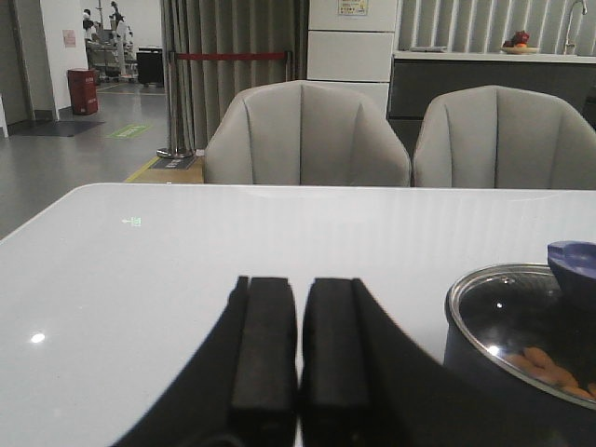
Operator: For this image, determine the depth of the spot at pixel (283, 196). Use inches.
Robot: around 32.4 in
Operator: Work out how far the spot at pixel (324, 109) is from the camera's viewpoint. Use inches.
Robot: around 45.0 in
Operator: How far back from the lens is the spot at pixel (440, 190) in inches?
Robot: around 34.5 in
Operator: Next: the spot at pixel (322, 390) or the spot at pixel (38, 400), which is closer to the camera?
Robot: the spot at pixel (322, 390)
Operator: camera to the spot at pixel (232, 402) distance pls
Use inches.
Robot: around 2.8 in
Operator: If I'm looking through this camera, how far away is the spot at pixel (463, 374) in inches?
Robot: around 12.0 in
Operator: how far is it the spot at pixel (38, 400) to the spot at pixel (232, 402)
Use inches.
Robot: around 14.3 in
